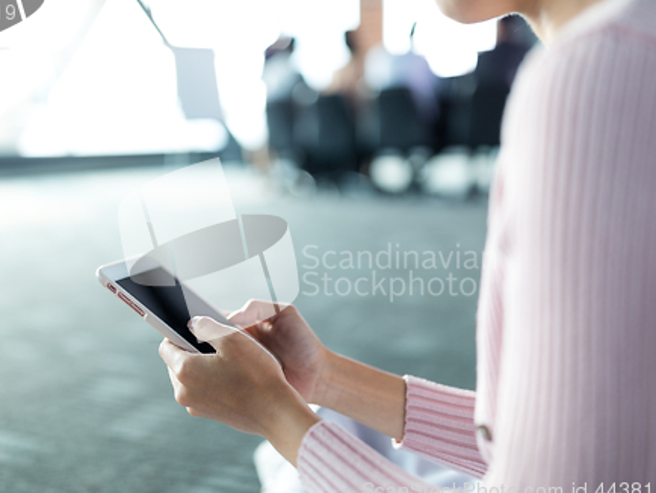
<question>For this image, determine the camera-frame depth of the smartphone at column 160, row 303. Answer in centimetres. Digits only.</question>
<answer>71.8</answer>
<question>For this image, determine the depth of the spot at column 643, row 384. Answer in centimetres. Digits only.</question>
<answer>45.2</answer>
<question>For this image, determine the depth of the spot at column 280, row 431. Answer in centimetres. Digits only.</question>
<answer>60.1</answer>
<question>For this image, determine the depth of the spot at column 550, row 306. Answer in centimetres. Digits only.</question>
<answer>44.4</answer>
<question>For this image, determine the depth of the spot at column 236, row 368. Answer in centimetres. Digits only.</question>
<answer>62.0</answer>
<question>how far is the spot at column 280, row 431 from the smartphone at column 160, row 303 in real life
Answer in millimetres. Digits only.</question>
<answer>188</answer>
